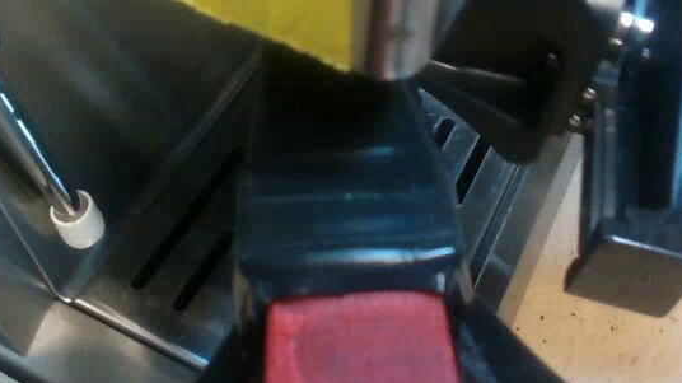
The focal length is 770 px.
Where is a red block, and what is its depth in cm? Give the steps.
Position in the image: (361, 382)
Edges: (266, 374), (457, 374)
Span in the image = 457 − 266 = 191 px
Physical span ≈ 1.9 cm
Distance = focal length × physical span / span in the image = 770 × 1.9 / 191 = 7.7 cm
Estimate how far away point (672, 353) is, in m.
0.30
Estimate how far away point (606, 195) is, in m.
0.16
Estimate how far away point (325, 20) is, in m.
0.07
